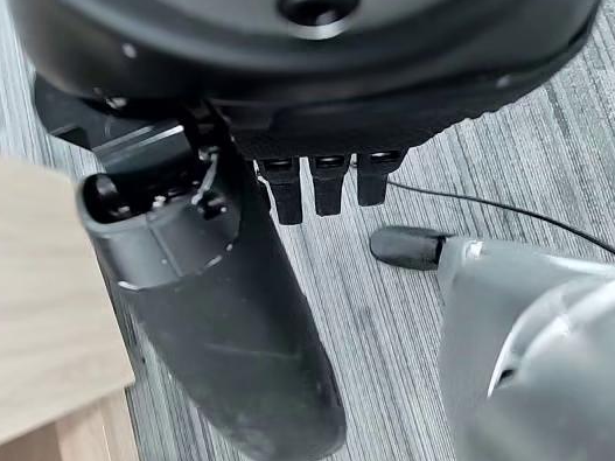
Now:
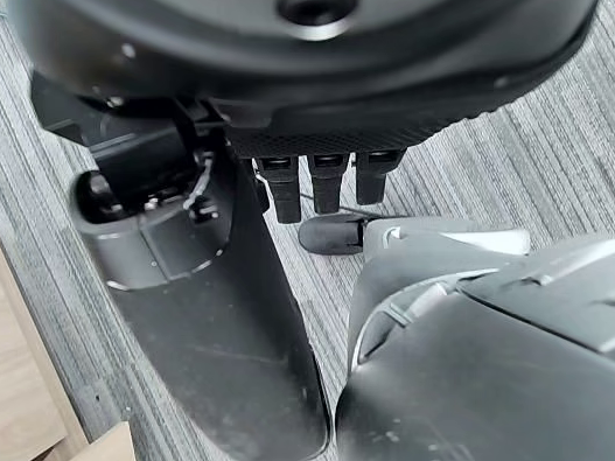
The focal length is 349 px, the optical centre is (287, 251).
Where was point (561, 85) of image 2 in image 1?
out of view
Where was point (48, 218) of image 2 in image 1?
hidden
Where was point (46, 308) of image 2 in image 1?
hidden
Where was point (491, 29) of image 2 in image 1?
on the gripper
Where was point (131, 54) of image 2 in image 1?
on the gripper
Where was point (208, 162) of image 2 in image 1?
on the gripper
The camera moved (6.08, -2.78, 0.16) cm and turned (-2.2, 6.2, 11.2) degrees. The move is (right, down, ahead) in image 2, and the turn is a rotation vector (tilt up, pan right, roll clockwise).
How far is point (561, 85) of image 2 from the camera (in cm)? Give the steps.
In image 1: out of view, so can't triangulate
Estimated depth: about 54.0 cm
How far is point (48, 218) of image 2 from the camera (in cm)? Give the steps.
In image 1: hidden, so can't triangulate
Estimated depth: about 66.0 cm
